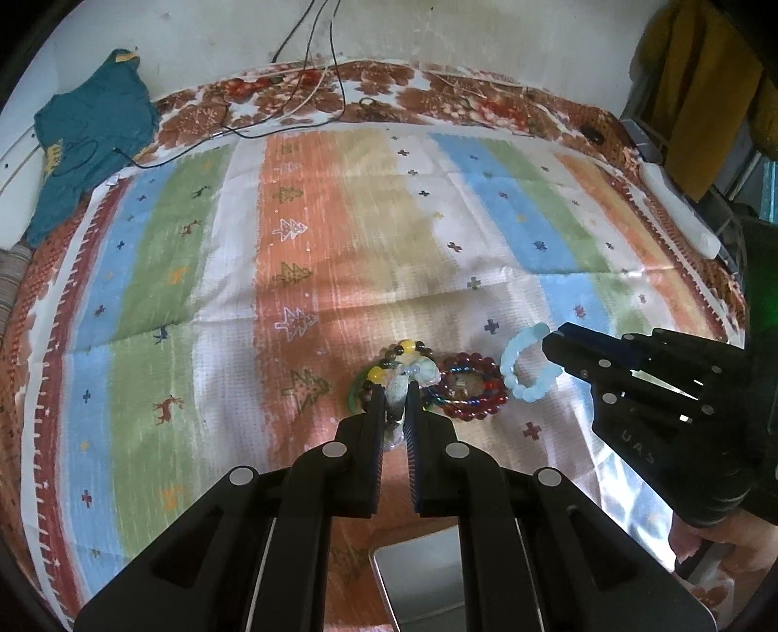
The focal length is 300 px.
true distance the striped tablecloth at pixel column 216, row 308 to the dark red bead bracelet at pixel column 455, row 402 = 248 mm.
